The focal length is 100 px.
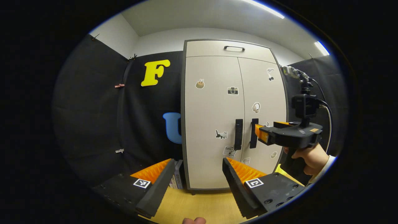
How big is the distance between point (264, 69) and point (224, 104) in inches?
12.23

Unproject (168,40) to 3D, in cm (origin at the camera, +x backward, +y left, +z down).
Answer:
(-86.5, 35.6, -100.7)

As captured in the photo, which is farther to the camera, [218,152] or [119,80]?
[119,80]

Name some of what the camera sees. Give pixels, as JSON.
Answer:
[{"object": "light wood floor", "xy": [199, 205]}]

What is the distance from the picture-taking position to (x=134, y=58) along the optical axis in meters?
0.789

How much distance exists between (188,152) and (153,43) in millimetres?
1383

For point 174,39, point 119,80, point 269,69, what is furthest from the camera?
point 174,39

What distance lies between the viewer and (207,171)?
0.406m

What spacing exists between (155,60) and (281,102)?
1103 millimetres

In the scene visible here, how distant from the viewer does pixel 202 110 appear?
398mm

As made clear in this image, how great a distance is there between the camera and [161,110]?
80.2 centimetres

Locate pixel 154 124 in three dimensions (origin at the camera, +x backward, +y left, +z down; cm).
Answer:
(-80.0, 38.0, 11.1)

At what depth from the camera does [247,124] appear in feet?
1.245

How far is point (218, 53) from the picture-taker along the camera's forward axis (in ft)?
1.304

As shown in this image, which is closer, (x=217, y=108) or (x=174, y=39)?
(x=217, y=108)

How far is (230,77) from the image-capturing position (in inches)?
15.36

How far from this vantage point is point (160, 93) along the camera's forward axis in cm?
80.2

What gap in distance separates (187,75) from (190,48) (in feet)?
0.640
